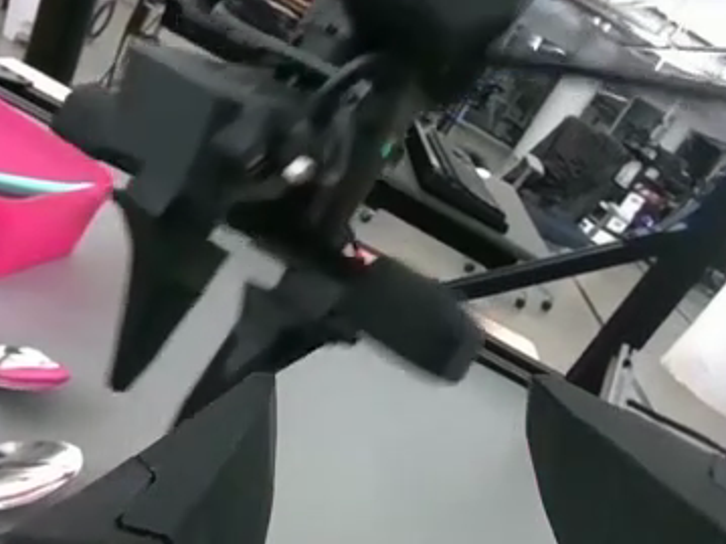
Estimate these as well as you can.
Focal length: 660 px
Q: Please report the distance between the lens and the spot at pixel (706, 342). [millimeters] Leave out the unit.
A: 4276
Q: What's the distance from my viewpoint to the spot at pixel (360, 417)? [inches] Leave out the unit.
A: 19.9
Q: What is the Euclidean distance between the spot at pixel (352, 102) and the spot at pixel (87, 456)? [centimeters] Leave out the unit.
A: 23.8
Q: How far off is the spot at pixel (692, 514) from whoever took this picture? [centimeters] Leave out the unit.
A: 6.5
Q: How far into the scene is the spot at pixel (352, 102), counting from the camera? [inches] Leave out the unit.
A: 9.0
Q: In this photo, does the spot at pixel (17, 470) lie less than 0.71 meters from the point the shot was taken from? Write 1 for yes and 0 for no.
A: 1
